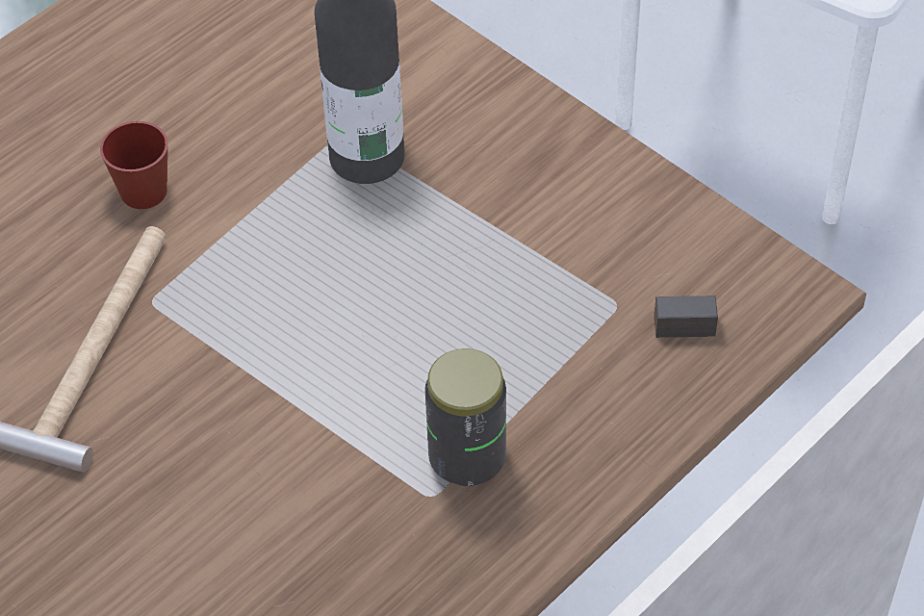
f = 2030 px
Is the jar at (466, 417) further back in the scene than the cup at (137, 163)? no
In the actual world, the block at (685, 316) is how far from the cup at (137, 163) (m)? 0.66 meters
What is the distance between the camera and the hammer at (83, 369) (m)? 2.15 meters
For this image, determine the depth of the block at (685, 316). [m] 2.17 meters
